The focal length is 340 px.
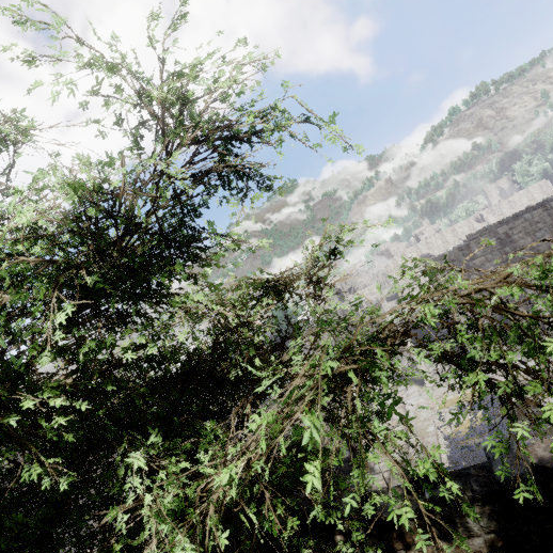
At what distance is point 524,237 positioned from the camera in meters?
21.0

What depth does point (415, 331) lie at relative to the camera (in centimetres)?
3242

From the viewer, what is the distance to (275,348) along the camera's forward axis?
18.3 feet

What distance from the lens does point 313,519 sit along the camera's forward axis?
5.83 metres

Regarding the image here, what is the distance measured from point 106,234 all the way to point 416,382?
2375 centimetres

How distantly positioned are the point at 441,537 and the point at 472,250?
2049 cm

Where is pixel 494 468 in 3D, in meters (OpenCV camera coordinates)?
(3.05, 2.68, 4.72)

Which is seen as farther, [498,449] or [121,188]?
[121,188]

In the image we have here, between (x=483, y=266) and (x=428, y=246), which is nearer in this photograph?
(x=483, y=266)

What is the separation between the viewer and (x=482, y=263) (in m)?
21.7

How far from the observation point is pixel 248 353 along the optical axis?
369cm

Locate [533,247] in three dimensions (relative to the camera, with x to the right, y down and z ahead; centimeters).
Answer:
(1556, -176, 2083)

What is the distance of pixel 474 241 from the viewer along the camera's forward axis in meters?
21.8

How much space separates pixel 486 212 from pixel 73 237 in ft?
273

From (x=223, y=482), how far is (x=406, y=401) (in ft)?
65.0

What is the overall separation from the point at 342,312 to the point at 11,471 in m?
33.2

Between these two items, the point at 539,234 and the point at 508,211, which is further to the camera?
the point at 508,211

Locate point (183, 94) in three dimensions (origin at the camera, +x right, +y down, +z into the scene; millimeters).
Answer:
(-685, -1328, 2531)

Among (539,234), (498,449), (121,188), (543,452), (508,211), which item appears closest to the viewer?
(498,449)

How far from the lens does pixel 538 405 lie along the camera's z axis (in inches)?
115

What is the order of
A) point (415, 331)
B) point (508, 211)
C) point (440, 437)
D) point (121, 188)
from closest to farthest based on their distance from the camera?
point (121, 188), point (440, 437), point (415, 331), point (508, 211)

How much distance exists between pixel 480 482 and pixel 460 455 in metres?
10.8

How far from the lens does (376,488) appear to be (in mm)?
13625
